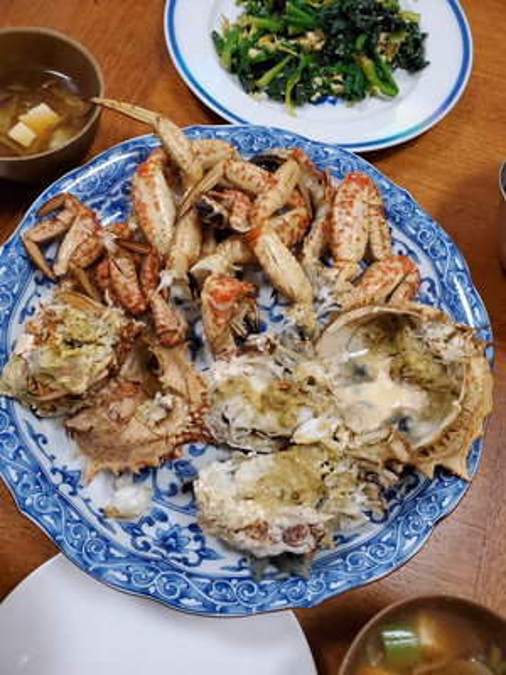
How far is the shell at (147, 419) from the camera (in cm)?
29.6
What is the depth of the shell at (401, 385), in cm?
31.2
